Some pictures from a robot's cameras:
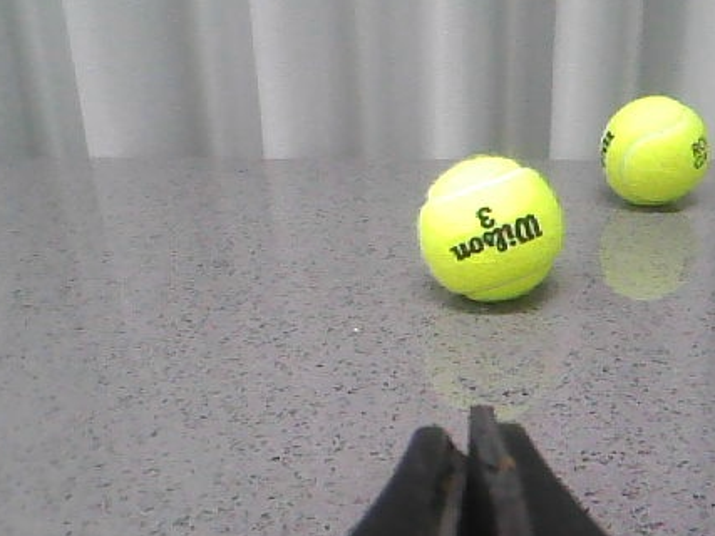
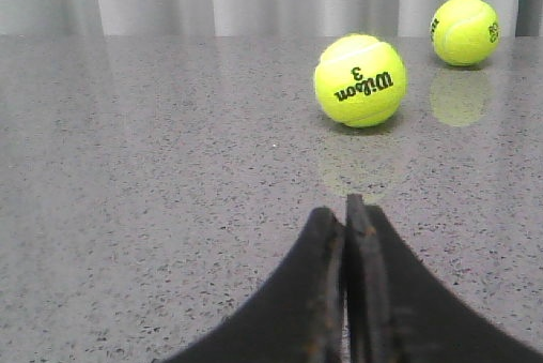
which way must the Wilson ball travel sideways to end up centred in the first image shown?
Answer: left
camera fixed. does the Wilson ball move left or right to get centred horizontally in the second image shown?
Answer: left
